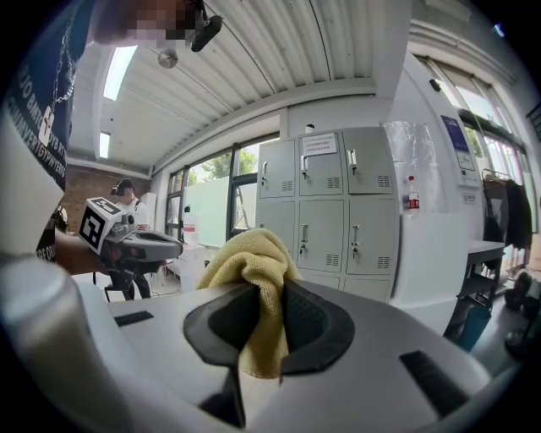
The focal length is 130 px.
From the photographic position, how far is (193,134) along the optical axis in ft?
7.09

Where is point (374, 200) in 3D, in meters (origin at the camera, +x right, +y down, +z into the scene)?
(0.574, -0.080, 0.598)

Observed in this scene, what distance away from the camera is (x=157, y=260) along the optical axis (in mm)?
190

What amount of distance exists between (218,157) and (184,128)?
36.00 inches

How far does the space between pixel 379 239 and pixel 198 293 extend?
0.81m

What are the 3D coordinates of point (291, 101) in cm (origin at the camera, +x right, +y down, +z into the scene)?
(24.2, -143.3, 129.1)

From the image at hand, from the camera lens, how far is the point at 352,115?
1.05 meters

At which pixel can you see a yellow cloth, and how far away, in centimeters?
[252, 263], 9.0 centimeters

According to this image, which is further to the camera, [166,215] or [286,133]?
[166,215]

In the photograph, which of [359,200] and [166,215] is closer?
[359,200]

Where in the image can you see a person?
(128, 199)

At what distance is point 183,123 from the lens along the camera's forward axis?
5.876ft

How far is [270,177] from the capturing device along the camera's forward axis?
2.955ft

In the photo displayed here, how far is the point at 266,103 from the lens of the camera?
1.41 metres

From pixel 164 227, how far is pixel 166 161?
1.95 m

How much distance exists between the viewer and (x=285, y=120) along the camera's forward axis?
4.544ft

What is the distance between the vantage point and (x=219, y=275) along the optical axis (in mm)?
90

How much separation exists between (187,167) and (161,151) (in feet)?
2.86

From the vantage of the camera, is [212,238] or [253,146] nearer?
[253,146]
